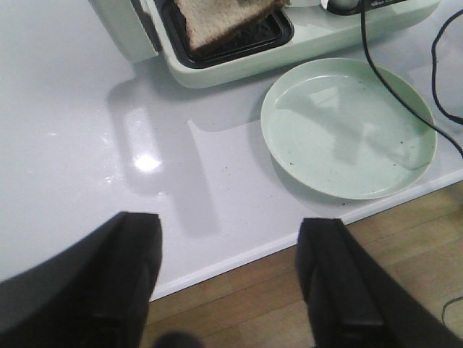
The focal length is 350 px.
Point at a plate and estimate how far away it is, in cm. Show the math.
Location: (336, 130)
Edge pixels: (283, 74), (399, 190)
Apparent span = sqrt((399 - 283)^2 + (190 - 74)^2) = 164 px
Physical span ≈ 18.1 cm
Depth = focal length * physical span / apparent span = 350 * 18.1 / 164 = 38.6 cm
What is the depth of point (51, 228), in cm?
36.0
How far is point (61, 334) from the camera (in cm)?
7.0
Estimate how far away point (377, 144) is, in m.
0.391
